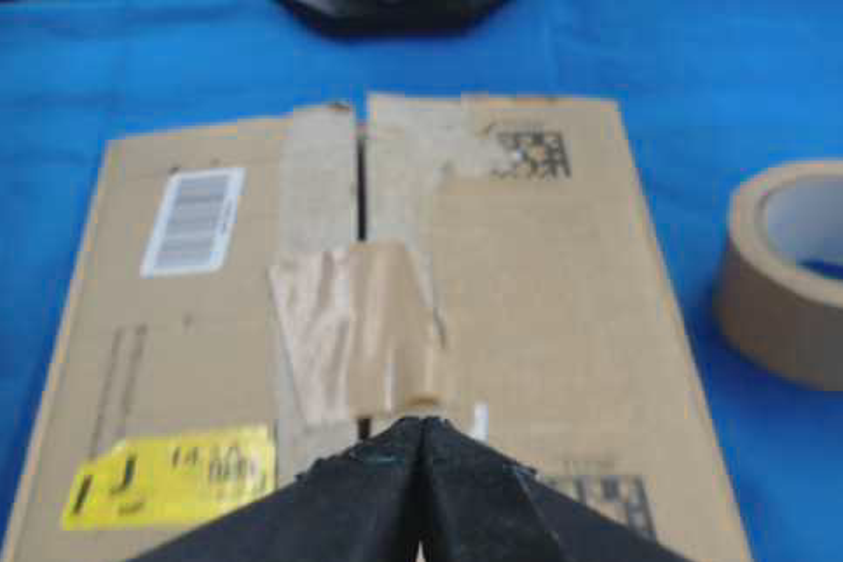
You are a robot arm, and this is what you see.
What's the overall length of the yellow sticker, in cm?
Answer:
about 6.0 cm
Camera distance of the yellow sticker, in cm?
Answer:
about 31.7 cm
